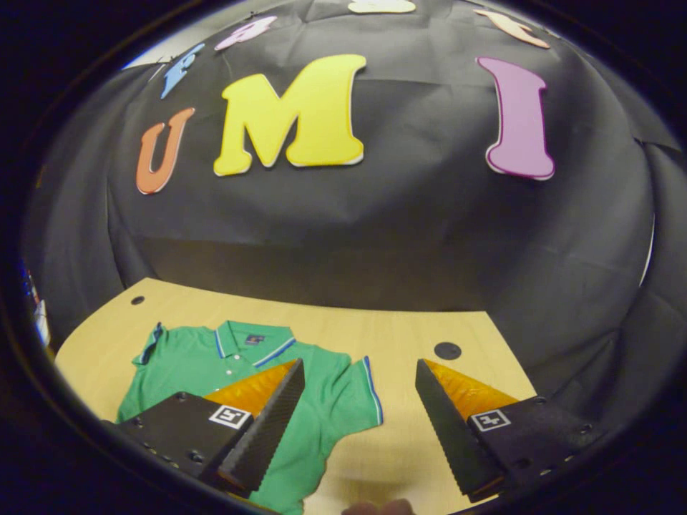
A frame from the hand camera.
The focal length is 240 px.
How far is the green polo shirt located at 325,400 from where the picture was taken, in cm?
I'd estimate 28.2 cm.
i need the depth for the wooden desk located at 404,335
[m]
About 0.431 m from the camera.
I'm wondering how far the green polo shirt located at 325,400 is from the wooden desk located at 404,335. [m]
Looks like 0.224 m.
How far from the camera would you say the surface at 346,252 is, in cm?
The depth is 45.2 cm.
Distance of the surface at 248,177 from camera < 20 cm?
no
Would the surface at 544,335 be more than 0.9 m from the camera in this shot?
no
